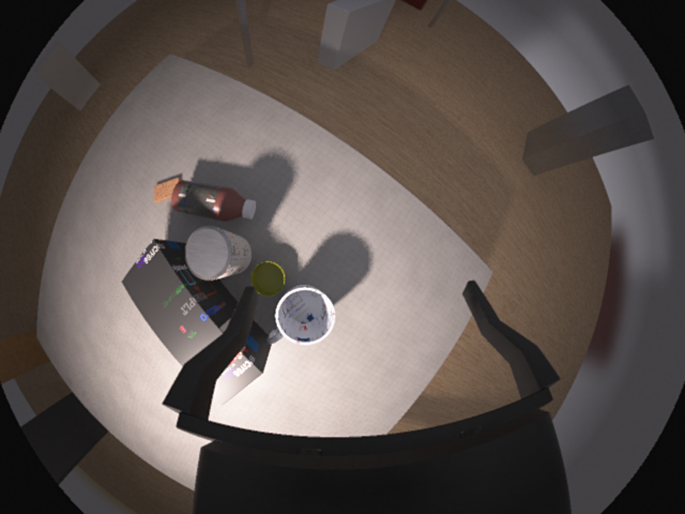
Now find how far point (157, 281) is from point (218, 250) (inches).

3.9 inches

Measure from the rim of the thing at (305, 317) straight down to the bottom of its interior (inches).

3.2 inches

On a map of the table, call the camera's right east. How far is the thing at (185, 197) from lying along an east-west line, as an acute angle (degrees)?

12 deg

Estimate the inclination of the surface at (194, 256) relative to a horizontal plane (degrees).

0 deg

